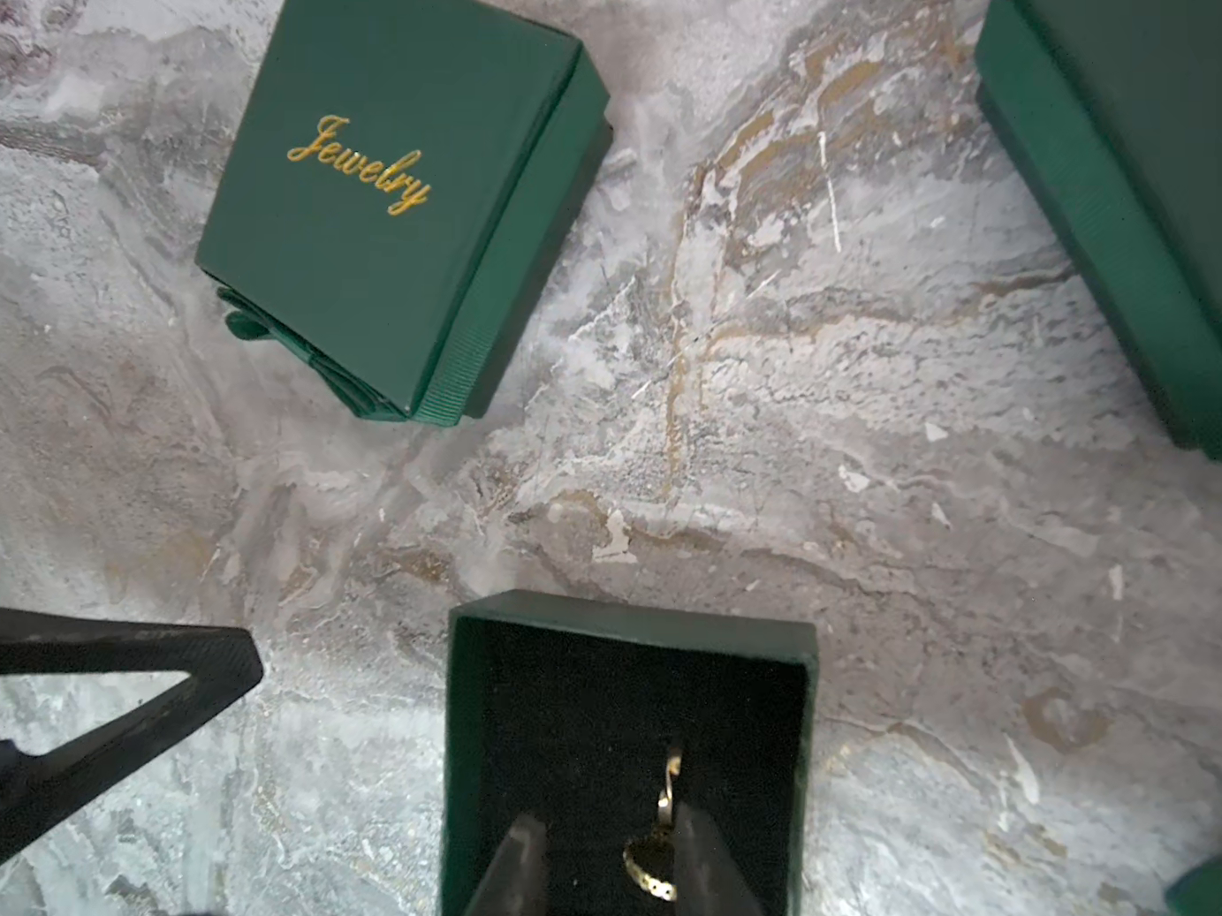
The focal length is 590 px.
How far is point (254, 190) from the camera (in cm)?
15.5
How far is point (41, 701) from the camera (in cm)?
23.9
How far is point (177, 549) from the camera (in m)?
0.214
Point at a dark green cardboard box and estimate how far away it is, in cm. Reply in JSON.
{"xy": [424, 132], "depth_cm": 13.8}
